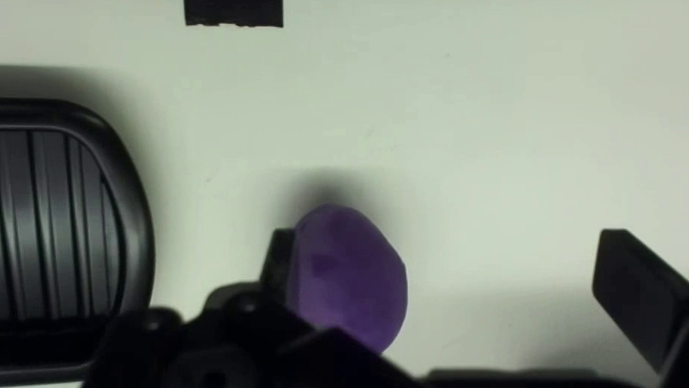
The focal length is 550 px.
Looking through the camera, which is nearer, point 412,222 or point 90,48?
point 90,48

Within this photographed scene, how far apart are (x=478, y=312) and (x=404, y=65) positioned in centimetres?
17.7

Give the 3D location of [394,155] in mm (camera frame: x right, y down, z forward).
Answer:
(30, -23, 330)

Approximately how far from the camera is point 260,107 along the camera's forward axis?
30.5 cm

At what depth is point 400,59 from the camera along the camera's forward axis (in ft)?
1.021

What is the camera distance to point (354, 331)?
289 mm

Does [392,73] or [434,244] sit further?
[434,244]

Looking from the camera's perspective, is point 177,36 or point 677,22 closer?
point 177,36

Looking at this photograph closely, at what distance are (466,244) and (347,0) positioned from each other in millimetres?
171

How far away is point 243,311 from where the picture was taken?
11.3cm

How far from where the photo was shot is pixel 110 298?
31.8 centimetres

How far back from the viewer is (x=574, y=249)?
1.241 ft

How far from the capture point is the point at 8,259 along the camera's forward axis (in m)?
0.303

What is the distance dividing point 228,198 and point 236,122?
4.5 centimetres

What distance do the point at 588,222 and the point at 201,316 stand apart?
12.56 inches

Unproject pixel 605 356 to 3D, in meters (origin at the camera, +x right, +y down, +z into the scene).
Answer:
(0.194, 0.121, 0.417)

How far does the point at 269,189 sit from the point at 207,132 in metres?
0.049

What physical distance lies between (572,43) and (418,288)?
0.178 meters

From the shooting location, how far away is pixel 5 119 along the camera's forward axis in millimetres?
263

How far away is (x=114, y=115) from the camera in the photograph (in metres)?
0.291

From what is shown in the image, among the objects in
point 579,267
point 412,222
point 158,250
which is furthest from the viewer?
point 579,267

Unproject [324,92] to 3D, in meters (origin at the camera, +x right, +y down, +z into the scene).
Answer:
(-0.011, -0.057, 0.309)

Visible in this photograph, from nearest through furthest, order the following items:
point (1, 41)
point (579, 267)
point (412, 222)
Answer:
point (1, 41) → point (412, 222) → point (579, 267)
